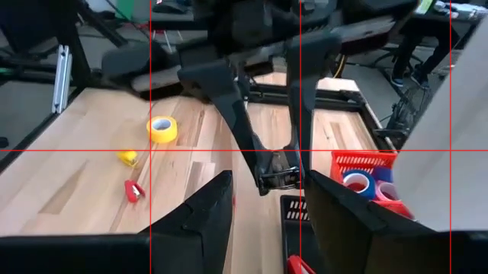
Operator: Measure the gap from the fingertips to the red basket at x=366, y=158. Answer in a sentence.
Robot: I estimate 42.3 centimeters.
